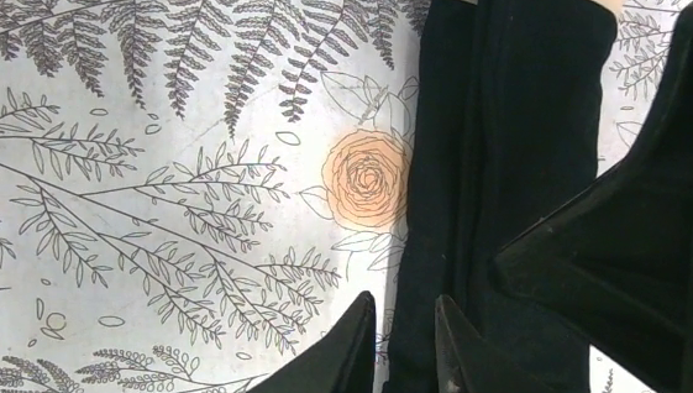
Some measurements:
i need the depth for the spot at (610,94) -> 0.240 meters.
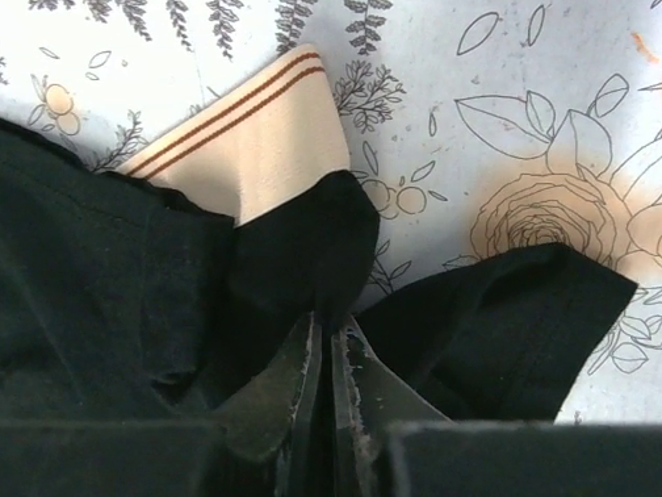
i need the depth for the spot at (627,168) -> 0.139 meters.
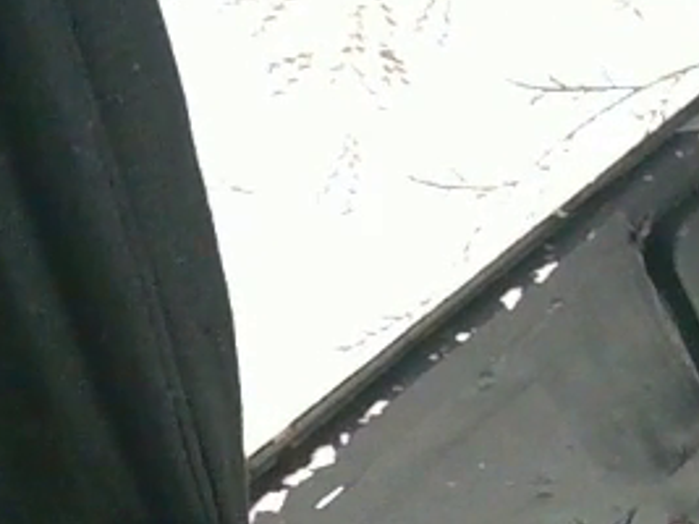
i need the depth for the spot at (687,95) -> 0.281 meters.
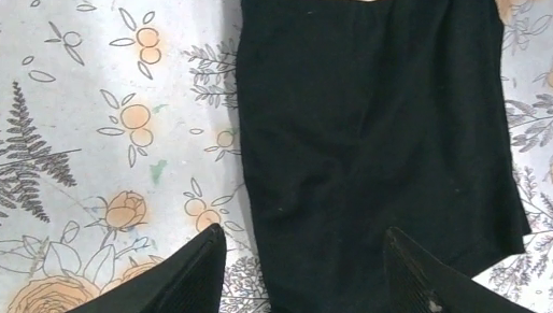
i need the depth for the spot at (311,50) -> 0.209 meters.
